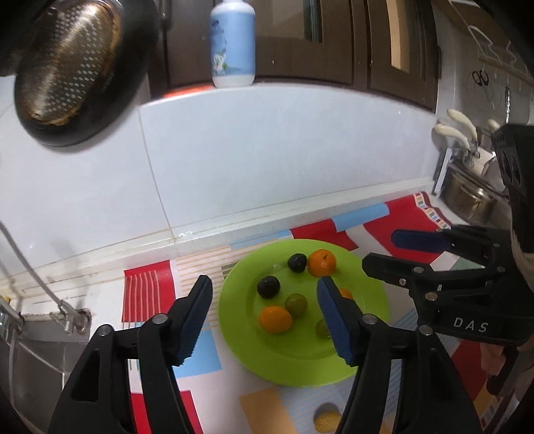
Measure how far the green plate at pixel (293, 358) and the dark fruit at pixel (269, 285) are from each other. Tell me briefly.
Answer:
~95 mm
I'm wondering whether the dark fruit at pixel (269, 285) is less wide than 50 mm. Reply YES or NO.
Answer:
YES.
What distance is the dark fruit at pixel (269, 285) from the camera at? Tell me briefly.
Answer:
Somewhere near 248 mm.
